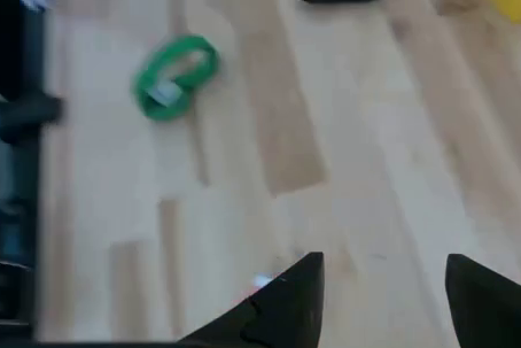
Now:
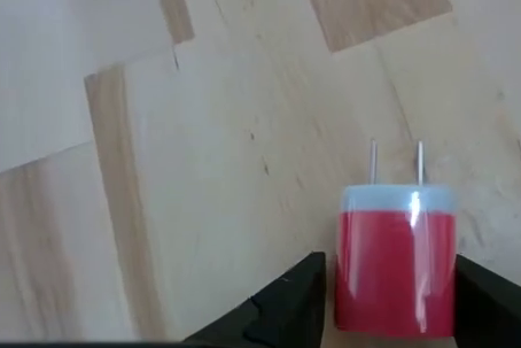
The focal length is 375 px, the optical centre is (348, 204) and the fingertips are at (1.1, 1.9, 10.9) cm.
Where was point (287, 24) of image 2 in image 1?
[253, 182]
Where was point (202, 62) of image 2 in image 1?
[213, 198]
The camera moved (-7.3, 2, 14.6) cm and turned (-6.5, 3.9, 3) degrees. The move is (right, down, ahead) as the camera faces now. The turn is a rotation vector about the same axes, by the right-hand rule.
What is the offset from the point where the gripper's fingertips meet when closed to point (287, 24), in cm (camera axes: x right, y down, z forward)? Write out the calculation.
Match in image 1: (253, 182)
Lens distortion: small
With the camera's turn undone = (253, 182) rotated by (6.5, -3.9, -3) degrees = (222, 144)
Parallax in y = 144 − 24 = 120 px
Pixels from centre = 144 − 204 = -60 px
Depth = (focal length × move down − pixels from centre × move ahead) ÷ parallax = (375 × 2 − (-60) × 14.6) ÷ 120 = (750 − (-876)) ÷ 120 = 1626 ÷ 120 = 13.6 cm
Right of the camera = (x − centre x) × depth ÷ focal length = (287 − 348) × 13.6 ÷ 375 = -2.2 cm
Down from the camera = (y − centre y) × depth ÷ focal length = (24 − 204) × 13.6 ÷ 375 = -6.5 cm
Offset = (right, down, depth) − fingertips = (-2.2, -6.5, 13.6) − (1.1, 1.9, 10.9) = (-3.3, -8.4, 2.7) cm
Between the fingers? no
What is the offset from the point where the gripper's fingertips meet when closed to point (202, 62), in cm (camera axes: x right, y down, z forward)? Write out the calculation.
Match in image 1: (213, 198)
Lens distortion: small
With the camera's turn undone = (213, 198) rotated by (6.5, -3.9, -3) degrees = (181, 162)
Parallax in y = 162 − 62 = 100 px
Pixels from centre = 162 − 204 = -42 px
Depth = (focal length × move down − pixels from centre × move ahead) ÷ parallax = (375 × 2 − (-42) × 14.6) ÷ 100 = (750 − (-613.2)) ÷ 100 = 1363.2 ÷ 100 = 13.6 cm
Right of the camera = (x − centre x) × depth ÷ focal length = (202 − 348) × 13.6 ÷ 375 = -5.3 cm
Down from the camera = (y − centre y) × depth ÷ focal length = (62 − 204) × 13.6 ÷ 375 = -5.1 cm
Offset = (right, down, depth) − fingertips = (-5.3, -5.1, 13.6) − (1.1, 1.9, 10.9) = (-6.4, -7.0, 2.7) cm
Between the fingers? no
